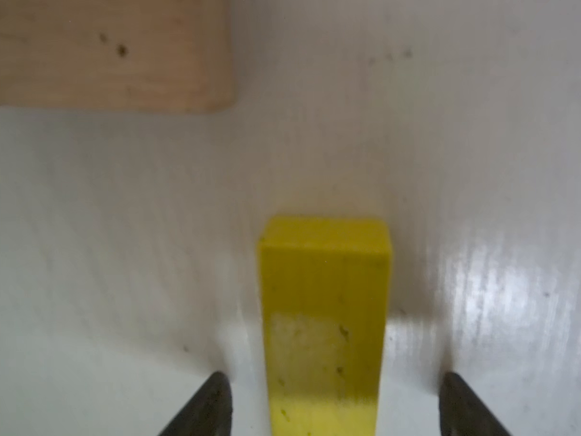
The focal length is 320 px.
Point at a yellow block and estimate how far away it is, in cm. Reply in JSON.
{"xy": [323, 258], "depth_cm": 6.4}
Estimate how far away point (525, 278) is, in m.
0.079
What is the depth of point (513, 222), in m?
0.074
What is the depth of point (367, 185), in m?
0.072
